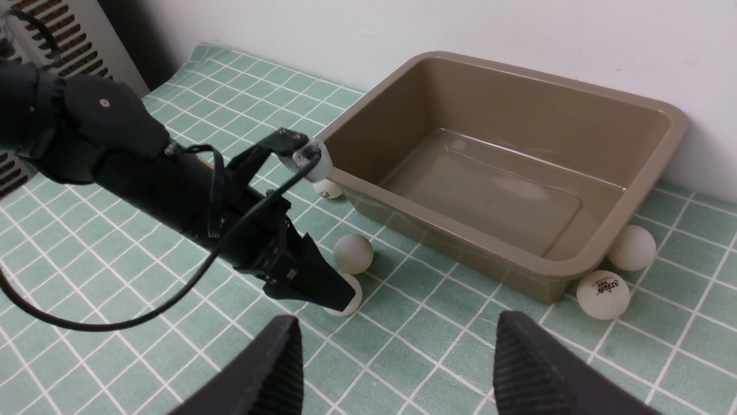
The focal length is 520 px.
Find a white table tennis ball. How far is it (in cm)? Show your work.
Location: (602, 293)
Opposite edges: (585, 312), (620, 277)
Apparent span = sqrt((620 - 585)^2 + (312 - 277)^2) = 49 px
Real span ≈ 3.9 cm
Distance = focal length * real span / apparent span = 520 * 3.9 / 49 = 41.4 cm
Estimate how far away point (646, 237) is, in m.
0.448
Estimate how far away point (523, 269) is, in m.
0.386
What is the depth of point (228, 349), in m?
0.492
